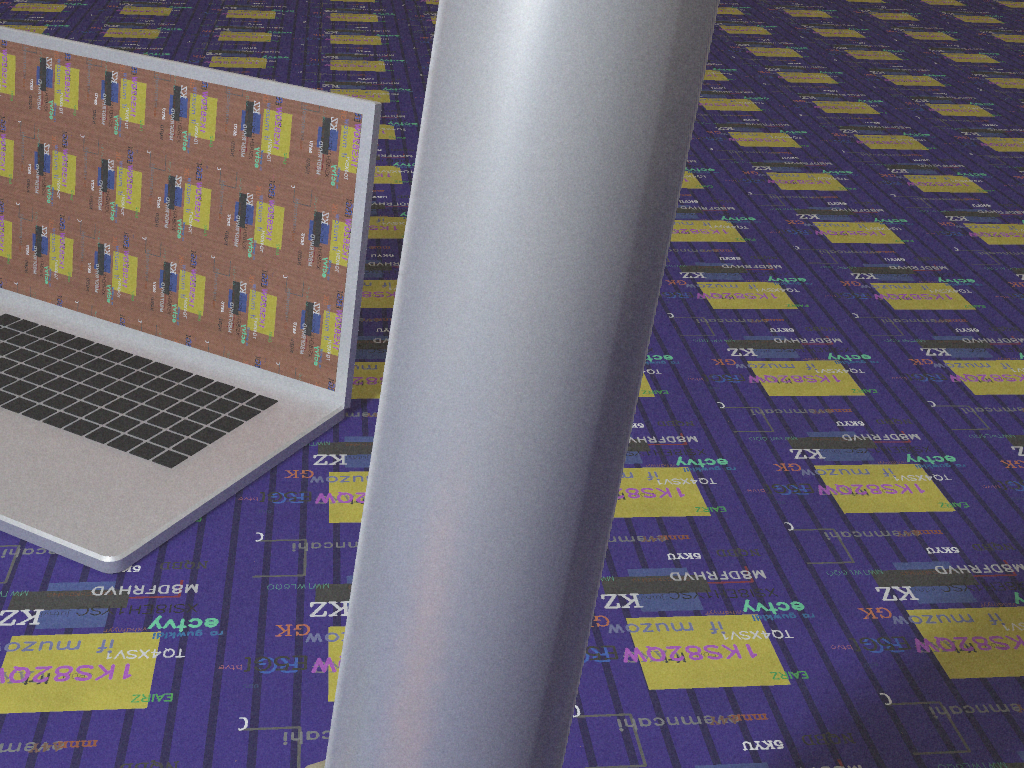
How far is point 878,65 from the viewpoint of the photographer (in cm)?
207.0

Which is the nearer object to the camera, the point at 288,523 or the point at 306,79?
the point at 288,523

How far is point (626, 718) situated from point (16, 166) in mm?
659

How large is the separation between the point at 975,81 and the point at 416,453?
6.204 ft

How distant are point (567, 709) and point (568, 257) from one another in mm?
129

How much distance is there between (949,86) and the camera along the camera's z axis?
6.457 ft

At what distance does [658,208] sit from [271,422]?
0.620m

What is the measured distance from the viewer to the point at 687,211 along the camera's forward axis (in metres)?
1.386

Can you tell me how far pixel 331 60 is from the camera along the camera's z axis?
189.8cm

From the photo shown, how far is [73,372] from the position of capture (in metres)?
0.950

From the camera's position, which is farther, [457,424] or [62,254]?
[62,254]

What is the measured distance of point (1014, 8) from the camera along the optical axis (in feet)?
8.539

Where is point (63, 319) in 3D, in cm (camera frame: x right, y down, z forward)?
(-35.1, -5.0, 103.2)

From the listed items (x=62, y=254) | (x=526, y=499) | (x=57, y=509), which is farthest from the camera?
(x=62, y=254)

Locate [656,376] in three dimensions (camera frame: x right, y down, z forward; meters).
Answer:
(0.113, -0.006, 1.027)

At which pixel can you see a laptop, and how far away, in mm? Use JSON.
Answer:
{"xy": [167, 287], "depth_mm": 979}

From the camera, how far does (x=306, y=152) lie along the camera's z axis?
2.943 ft

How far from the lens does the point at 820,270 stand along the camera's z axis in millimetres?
1253
